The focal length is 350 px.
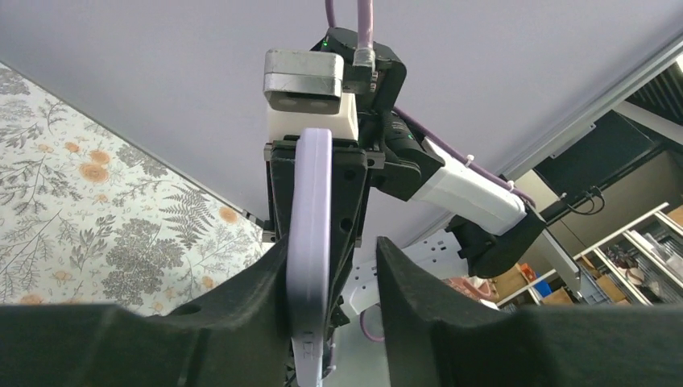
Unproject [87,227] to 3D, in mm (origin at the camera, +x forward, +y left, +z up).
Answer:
(478, 357, -43)

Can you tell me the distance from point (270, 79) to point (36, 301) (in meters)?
0.409

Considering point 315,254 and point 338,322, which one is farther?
point 338,322

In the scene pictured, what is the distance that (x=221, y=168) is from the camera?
76.1 cm

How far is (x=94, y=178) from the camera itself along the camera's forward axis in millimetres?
539

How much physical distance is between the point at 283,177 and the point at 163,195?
1.620 feet

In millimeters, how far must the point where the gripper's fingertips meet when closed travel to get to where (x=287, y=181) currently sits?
77

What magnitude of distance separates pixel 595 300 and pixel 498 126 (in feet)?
11.536

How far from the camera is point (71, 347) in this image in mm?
31

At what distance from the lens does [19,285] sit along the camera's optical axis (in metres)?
0.382

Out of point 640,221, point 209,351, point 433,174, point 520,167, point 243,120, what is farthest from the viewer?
point 640,221

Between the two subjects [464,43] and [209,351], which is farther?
[464,43]

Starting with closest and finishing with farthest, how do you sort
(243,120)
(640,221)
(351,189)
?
(351,189) < (243,120) < (640,221)

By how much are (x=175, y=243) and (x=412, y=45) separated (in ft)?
1.786

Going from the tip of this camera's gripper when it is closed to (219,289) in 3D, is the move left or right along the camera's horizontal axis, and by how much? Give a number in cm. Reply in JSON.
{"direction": "left", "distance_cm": 2.9}

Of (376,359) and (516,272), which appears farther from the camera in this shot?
(516,272)

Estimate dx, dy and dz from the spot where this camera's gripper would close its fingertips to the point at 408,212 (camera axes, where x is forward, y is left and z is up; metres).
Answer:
(0.696, -0.162, -0.019)

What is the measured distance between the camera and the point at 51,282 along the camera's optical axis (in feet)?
1.331

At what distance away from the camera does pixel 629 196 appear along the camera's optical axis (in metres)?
3.893

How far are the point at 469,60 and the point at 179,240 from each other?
61.8 centimetres

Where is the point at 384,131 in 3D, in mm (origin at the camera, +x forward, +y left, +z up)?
(299, -36, 57)

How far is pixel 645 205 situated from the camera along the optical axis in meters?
3.706

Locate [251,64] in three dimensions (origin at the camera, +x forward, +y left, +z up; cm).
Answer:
(65.2, 17.3, 25.1)

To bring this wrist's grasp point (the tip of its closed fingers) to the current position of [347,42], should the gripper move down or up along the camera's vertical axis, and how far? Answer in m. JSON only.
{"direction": "up", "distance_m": 0.130}

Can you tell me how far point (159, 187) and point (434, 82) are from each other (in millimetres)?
552

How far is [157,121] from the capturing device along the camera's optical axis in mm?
697

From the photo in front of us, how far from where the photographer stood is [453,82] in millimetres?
677
